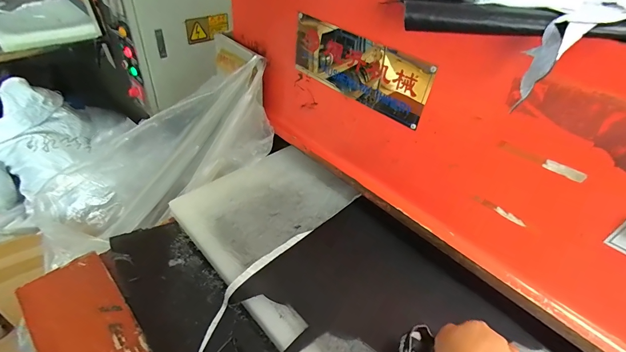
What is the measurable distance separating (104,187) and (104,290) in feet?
1.18

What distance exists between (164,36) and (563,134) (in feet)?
3.40

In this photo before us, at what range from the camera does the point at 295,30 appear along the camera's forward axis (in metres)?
0.60

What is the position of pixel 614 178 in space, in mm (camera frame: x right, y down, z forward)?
(330, 3, 355)

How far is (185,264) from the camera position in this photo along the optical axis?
561mm

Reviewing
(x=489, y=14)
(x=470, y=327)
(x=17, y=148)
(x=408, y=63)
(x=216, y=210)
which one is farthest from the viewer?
(x=17, y=148)

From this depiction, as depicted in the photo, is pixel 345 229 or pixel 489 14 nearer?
pixel 489 14

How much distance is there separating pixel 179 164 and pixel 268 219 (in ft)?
0.82

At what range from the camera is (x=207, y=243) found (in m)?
0.56

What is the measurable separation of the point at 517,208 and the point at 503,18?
256 mm

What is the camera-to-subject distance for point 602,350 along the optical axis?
1.372 feet

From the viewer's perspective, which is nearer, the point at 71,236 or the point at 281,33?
the point at 281,33

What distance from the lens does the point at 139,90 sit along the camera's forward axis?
1102 millimetres

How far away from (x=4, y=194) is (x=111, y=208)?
28.42 inches

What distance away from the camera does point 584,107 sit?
0.35m

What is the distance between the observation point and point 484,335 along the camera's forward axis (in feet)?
1.19

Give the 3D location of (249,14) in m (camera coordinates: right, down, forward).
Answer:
(-0.130, -0.332, 0.666)

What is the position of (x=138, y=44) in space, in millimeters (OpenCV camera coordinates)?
(-523, -393, 974)

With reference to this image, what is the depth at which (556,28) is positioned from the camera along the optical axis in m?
0.31

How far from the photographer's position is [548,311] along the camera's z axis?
17.80 inches

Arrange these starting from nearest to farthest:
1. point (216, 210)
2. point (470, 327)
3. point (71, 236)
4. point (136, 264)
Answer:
point (470, 327)
point (136, 264)
point (216, 210)
point (71, 236)

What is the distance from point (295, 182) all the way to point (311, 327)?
11.88 inches

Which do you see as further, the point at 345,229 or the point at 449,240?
the point at 345,229
